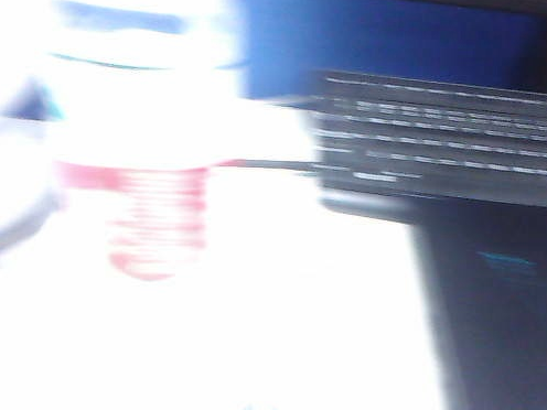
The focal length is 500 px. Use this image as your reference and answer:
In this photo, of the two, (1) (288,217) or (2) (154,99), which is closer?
(2) (154,99)

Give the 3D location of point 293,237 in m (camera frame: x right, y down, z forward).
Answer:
(0.013, 0.020, 0.314)

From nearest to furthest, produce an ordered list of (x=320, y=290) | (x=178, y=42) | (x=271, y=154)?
(x=178, y=42) → (x=320, y=290) → (x=271, y=154)

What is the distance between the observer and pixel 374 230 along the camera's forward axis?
33.0 cm

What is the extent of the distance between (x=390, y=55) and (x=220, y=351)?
1.289 ft

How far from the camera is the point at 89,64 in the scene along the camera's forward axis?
0.176m

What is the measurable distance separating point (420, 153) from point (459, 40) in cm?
20.4

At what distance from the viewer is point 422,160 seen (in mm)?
362

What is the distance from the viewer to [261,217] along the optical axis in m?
0.331

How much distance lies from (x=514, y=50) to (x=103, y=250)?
0.458m

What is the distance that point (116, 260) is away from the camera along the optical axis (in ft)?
0.697

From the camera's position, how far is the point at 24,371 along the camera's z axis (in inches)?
8.34

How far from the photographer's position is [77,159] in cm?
19.3

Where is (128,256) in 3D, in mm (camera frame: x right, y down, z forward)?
(-59, 21, 208)

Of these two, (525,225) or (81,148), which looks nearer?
(81,148)

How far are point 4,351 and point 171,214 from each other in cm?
9.7

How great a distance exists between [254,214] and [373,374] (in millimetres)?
145

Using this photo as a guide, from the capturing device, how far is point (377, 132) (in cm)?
38.0

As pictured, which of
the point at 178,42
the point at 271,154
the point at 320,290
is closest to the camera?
the point at 178,42

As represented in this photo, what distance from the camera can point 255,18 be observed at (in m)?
0.506

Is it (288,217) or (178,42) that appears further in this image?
(288,217)

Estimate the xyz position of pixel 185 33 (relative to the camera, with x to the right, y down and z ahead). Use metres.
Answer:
(-0.029, -0.058, 0.172)

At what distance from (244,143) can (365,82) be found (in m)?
0.117
